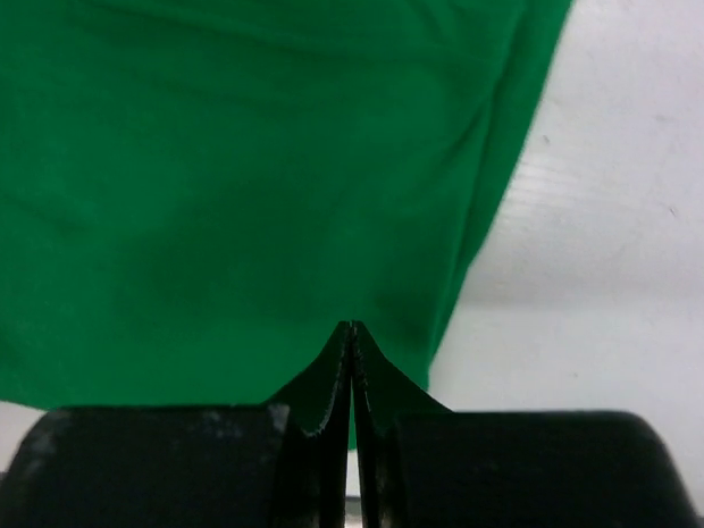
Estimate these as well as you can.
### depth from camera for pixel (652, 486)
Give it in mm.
30 mm or so.

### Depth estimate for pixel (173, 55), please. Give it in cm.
Looks like 13.2 cm.

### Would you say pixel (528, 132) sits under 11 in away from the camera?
yep

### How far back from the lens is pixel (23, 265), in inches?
6.8 in from the camera.

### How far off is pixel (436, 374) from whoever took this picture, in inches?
Roughly 7.9 in from the viewpoint.

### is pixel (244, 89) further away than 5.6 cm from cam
yep

